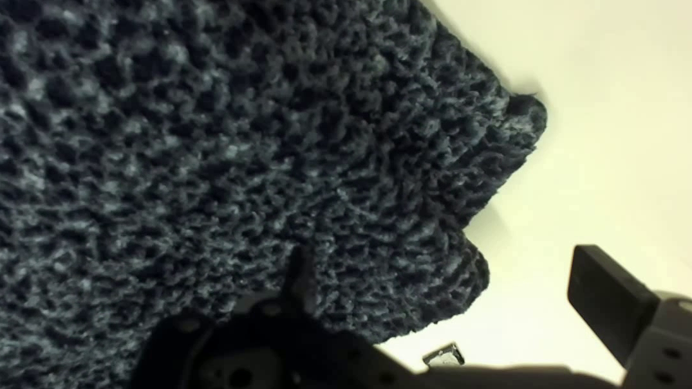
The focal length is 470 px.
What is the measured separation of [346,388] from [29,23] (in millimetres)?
152

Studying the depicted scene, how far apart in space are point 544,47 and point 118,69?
0.186 m

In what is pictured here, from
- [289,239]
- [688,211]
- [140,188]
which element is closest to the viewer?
[140,188]

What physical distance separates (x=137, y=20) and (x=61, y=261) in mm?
120

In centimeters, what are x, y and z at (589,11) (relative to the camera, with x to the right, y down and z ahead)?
(11.3, -8.5, 21.9)

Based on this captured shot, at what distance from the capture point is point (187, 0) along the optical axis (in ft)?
0.498

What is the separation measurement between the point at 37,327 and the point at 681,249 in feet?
1.148

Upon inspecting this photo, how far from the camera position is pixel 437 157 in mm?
243

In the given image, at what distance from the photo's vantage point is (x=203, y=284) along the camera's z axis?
9.55 inches

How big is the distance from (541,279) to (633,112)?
10.7 centimetres

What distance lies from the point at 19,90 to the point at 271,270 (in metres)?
0.131

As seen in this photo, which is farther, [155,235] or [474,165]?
[474,165]

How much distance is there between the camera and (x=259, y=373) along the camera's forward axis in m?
0.115

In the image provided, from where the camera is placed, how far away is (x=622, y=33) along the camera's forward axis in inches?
8.77

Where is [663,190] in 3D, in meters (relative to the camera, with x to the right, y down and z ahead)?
(0.174, -0.002, 0.257)

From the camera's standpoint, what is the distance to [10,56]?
0.515 feet

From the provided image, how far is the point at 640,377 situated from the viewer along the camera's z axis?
0.084 metres

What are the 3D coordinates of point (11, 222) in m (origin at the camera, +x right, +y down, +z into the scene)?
(-0.142, 0.012, 0.201)

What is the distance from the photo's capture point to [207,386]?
0.354ft

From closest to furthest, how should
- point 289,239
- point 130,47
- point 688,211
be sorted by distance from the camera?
point 130,47, point 289,239, point 688,211

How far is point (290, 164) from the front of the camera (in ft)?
0.632

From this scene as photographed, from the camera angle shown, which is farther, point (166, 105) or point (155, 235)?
point (155, 235)

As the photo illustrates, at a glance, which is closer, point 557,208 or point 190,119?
point 190,119
